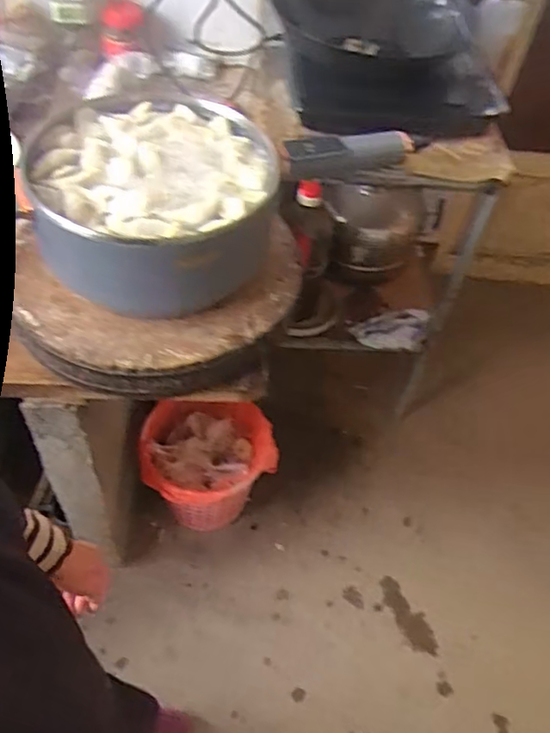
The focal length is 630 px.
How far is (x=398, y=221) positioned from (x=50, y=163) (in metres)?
0.718

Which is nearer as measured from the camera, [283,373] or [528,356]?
[283,373]

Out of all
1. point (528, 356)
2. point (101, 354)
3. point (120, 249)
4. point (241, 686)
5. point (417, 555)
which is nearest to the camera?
point (120, 249)

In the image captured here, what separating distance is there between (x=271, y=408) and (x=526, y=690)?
74.0 cm

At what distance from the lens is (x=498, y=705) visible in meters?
1.155

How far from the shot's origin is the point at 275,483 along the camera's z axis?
4.360ft

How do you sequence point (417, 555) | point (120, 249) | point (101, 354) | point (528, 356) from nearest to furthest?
point (120, 249)
point (101, 354)
point (417, 555)
point (528, 356)

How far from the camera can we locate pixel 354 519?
1344mm

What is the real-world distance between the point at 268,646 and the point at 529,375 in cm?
95.2

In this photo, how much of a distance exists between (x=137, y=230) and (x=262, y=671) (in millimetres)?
880

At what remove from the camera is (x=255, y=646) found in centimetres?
116.8

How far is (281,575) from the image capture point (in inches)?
49.19

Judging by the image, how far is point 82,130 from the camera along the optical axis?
0.709 m

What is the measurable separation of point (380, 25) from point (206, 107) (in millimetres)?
360

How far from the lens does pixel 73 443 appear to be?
0.826 meters

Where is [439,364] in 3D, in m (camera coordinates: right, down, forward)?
(0.399, -0.005, 1.527)

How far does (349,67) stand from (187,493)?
2.320 feet

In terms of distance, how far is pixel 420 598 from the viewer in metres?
1.265

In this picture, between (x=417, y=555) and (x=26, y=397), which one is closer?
(x=26, y=397)

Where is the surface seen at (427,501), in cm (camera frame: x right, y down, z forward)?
(33.8, 29.9, 139.2)

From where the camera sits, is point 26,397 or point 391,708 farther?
point 391,708

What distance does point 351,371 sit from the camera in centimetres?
146.4

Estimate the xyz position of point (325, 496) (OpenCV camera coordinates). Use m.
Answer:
(0.109, 0.281, 1.347)
